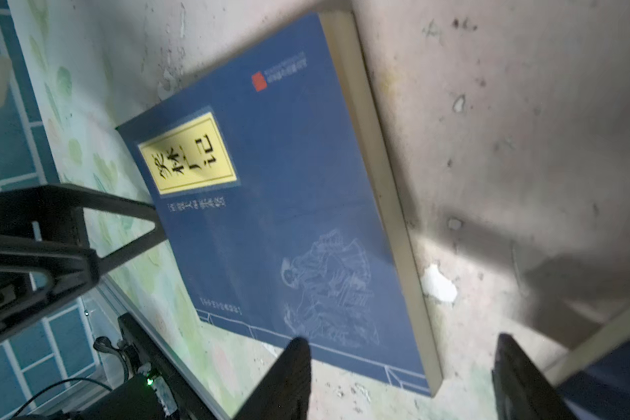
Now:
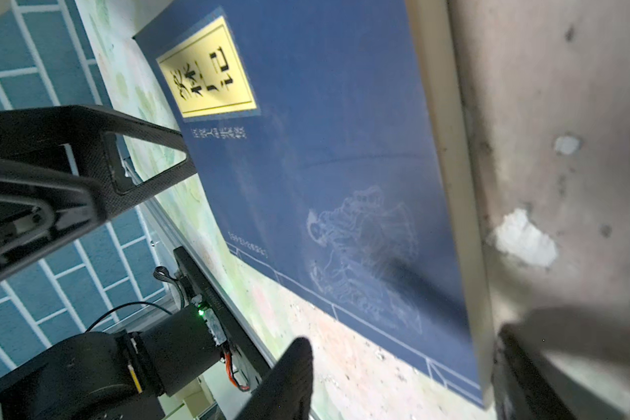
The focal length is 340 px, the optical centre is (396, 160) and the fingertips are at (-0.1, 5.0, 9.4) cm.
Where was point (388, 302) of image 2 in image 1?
[351, 324]
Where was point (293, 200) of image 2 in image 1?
[267, 253]
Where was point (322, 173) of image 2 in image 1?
[294, 225]
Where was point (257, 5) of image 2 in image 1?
[243, 106]
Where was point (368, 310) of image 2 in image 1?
[336, 337]
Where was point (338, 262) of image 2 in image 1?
[308, 300]
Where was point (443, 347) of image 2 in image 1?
[397, 350]
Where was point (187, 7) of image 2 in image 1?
[178, 104]
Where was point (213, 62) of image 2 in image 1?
[198, 146]
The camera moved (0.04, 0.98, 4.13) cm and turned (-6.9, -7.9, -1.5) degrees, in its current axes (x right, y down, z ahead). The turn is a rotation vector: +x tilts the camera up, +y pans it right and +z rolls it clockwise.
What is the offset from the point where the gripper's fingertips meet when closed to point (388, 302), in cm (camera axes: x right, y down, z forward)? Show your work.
In image 1: (351, 324)
Lens distortion: small, but non-square pixels can throw off triangulation
Estimated depth ~ 10.3 cm
Right of the camera ~ -0.3 cm
Down from the camera ~ 4.0 cm
From the fingertips = (right, down, depth) - fingertips = (-0.3, 4.0, 10.3) - (-0.1, 5.0, 9.4) = (-0.2, -1.0, 0.9) cm
Would closing now pinch that exact spot? maybe
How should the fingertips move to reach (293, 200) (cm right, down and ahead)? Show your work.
In image 1: (267, 253)
Lens distortion: small
With the camera's turn undone = (267, 253) rotated by (6.9, 7.9, 1.5) degrees = (319, 205)
Shift in x = 319 - 293 = 26 px
Pixels from centre = 319 - 396 = -77 px
Depth = (focal length * move right - pixels from centre * move ahead) / shift = (340 * 0.04 - (-77) * 4.13) / 26 = (13.6 - (-318.01)) / 26 = 331.61 / 26 = 12.8 cm
Right of the camera = (x - centre x) * depth / focal length = (293 - 396) * 12.8 / 340 = -3.9 cm
Down from the camera = (y - centre y) * depth / focal length = (200 - 160) * 12.8 / 340 = 1.5 cm
From the fingertips = (right, down, depth) - fingertips = (-3.9, 1.5, 12.8) - (-0.1, 5.0, 9.4) = (-3.8, -3.5, 3.4) cm
Would closing now pinch that exact spot? no
